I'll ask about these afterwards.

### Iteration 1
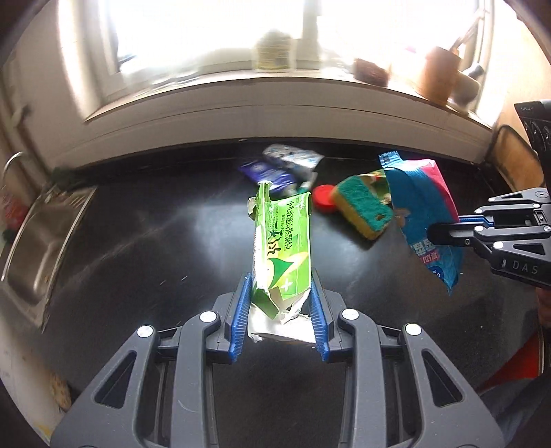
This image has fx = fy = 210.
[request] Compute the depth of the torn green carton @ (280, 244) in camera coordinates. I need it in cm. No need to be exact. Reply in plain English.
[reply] About 13 centimeters from the camera.
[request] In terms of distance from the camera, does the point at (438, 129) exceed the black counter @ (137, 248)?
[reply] yes
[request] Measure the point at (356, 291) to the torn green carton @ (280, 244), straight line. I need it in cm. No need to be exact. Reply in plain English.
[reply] roughly 18 centimeters
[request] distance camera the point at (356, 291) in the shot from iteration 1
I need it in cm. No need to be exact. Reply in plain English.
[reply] Around 26 centimeters.

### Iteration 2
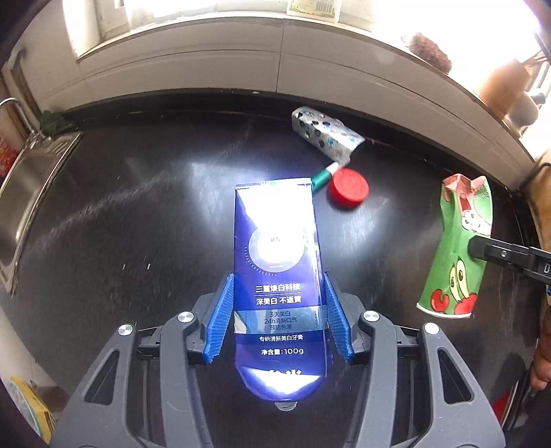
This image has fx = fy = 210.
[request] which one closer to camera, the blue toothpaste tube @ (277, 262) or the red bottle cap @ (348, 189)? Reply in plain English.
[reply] The blue toothpaste tube is in front.
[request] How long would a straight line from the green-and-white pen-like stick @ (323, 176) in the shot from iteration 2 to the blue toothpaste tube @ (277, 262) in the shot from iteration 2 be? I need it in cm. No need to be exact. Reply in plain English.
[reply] They're about 19 centimeters apart.

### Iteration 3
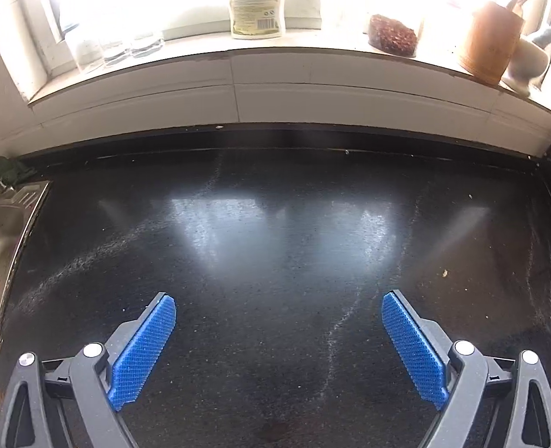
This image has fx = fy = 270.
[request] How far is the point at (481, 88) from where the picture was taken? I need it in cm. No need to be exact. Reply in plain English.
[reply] I'd estimate 30 centimeters.
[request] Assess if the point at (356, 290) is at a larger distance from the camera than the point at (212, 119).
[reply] no
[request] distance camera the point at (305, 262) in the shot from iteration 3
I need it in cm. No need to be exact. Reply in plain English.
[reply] That's 33 centimeters.
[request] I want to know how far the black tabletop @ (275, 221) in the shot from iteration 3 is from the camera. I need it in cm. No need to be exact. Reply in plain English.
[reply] 36 centimeters, roughly.
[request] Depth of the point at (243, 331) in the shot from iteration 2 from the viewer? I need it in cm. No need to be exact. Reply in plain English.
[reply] Roughly 11 centimeters.
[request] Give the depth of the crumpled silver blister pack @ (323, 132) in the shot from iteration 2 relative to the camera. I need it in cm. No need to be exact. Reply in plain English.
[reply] Roughly 28 centimeters.
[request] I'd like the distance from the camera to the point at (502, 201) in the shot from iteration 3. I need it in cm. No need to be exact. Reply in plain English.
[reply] That's 36 centimeters.
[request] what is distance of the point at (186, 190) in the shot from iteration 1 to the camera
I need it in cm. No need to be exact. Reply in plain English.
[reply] 38 centimeters from the camera.
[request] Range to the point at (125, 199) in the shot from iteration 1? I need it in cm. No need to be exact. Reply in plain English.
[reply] Maybe 38 centimeters.
